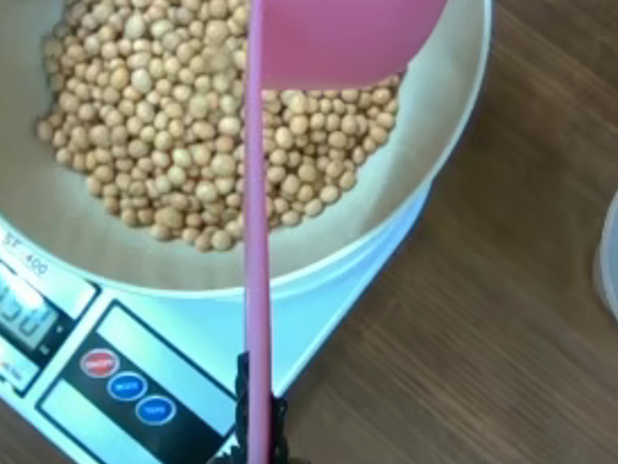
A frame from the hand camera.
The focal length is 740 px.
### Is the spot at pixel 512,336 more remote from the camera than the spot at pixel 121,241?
Yes.

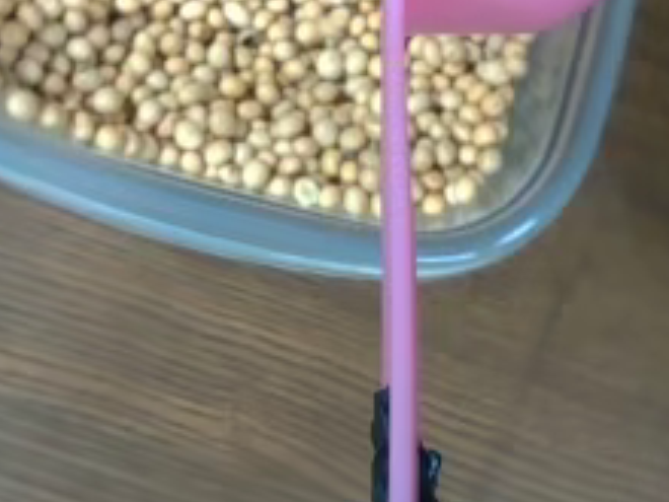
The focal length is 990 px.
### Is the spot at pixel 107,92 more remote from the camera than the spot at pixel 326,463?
No.

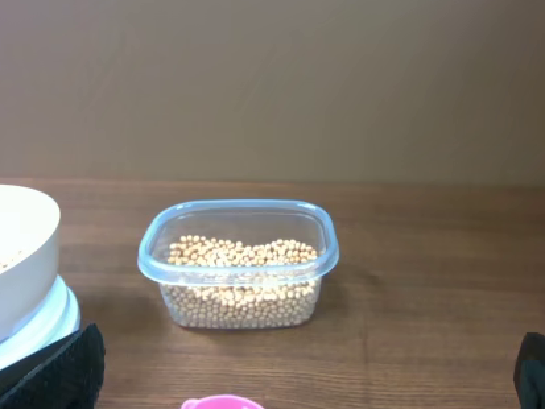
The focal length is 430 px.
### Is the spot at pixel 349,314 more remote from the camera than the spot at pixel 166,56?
No.

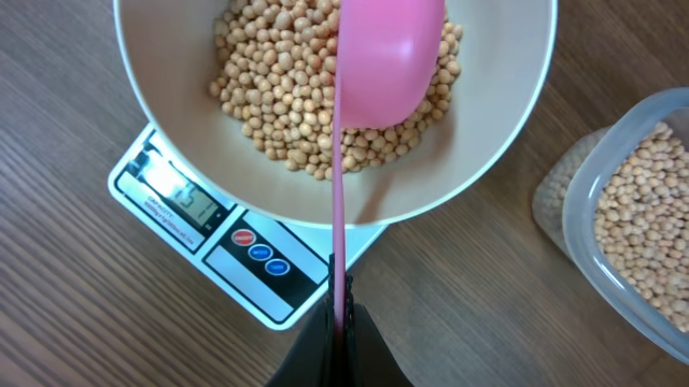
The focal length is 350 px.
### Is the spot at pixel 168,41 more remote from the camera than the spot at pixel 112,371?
No.

